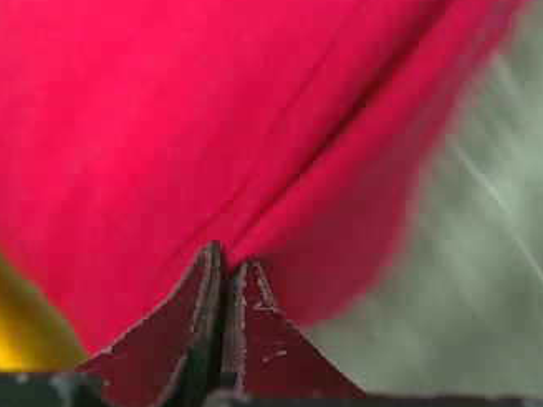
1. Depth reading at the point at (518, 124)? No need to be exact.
0.32 metres
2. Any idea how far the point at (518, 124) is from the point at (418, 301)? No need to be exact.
0.10 metres
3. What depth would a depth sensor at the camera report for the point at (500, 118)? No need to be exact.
0.33 metres
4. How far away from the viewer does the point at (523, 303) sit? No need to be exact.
0.31 metres
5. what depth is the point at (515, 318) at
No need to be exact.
0.30 metres
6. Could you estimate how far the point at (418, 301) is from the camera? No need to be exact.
0.32 metres
